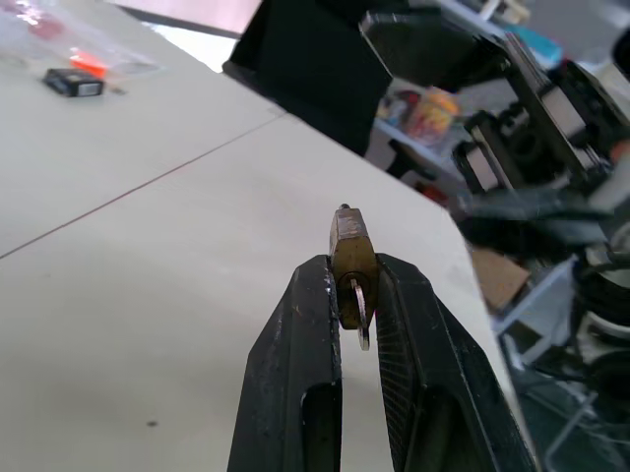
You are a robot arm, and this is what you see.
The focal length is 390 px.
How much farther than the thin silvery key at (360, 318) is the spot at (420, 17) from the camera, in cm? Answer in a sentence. The spot at (420, 17) is farther from the camera than the thin silvery key at (360, 318) by 4.6 cm.
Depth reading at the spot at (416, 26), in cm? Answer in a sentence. The depth of the spot at (416, 26) is 13.5 cm.
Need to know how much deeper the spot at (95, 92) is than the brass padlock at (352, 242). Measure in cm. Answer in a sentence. The range offset of the spot at (95, 92) beyond the brass padlock at (352, 242) is 30.7 cm.
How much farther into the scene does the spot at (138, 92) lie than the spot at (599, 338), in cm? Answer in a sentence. The distance from the camera to the spot at (138, 92) exceeds that to the spot at (599, 338) by 19.0 cm.
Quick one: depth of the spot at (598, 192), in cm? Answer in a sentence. From the viewpoint of this photo, the spot at (598, 192) is 13.4 cm away.
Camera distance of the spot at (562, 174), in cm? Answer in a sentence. The spot at (562, 174) is at a depth of 13.7 cm.
